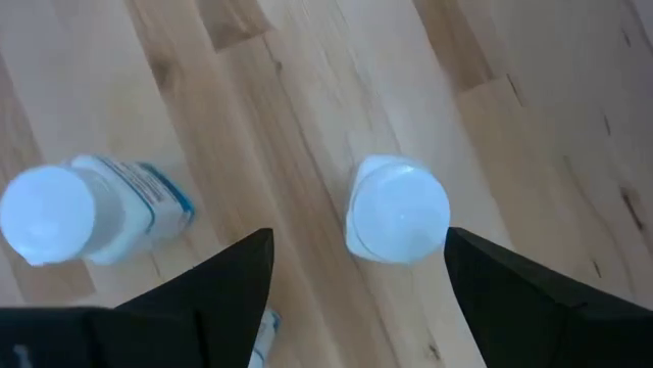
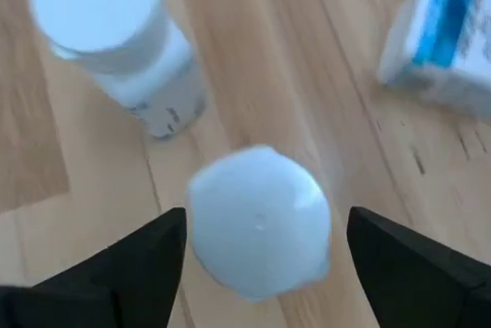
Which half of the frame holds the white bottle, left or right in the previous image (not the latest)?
left
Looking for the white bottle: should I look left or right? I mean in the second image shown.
left
